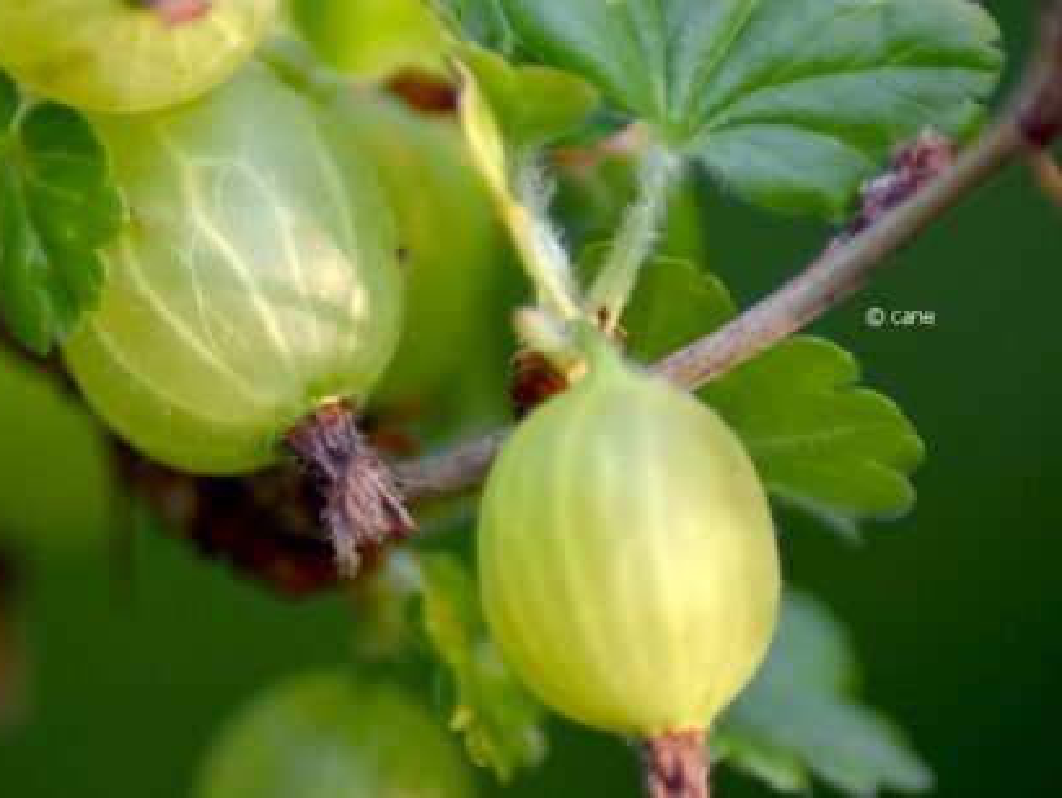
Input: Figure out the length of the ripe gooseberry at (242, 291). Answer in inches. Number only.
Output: 1.0
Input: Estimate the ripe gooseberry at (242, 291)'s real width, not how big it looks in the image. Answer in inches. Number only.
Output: 0.7
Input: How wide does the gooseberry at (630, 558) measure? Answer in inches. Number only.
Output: 0.5
